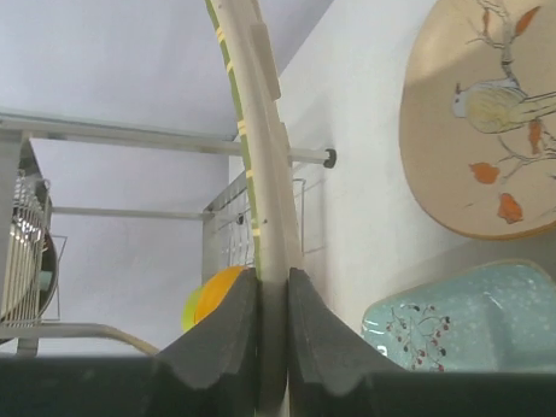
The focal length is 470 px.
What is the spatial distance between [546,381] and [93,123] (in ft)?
3.503

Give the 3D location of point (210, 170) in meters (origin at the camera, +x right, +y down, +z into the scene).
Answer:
(-0.156, -0.087, 1.091)

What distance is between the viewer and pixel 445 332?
0.353 metres

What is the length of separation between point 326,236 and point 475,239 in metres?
0.250

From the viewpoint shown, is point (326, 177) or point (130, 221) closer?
point (326, 177)

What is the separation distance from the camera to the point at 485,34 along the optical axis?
1.126 feet

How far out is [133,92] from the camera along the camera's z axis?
87.2 cm

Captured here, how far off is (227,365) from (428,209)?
0.312 meters

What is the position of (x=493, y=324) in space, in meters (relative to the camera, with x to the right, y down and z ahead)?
(0.144, 0.078, 0.310)

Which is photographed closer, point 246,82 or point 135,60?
point 246,82

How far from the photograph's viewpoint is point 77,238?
0.945m

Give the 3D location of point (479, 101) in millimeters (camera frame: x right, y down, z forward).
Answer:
(146, -77, 344)

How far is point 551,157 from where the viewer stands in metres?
0.282

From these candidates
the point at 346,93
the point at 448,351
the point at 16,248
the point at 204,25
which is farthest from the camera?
the point at 204,25

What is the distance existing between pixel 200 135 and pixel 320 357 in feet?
3.351

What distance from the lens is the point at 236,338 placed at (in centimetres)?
8.6

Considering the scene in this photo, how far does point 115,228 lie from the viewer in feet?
3.197

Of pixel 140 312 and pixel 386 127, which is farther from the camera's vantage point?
pixel 140 312

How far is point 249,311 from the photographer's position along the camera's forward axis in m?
0.102

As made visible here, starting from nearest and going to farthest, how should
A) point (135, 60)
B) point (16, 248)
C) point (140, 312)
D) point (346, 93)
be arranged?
point (346, 93) → point (16, 248) → point (135, 60) → point (140, 312)

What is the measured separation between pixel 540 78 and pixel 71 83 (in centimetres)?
77.5

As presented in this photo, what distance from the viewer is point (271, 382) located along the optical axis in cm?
11.4

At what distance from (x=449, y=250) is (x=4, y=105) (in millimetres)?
892
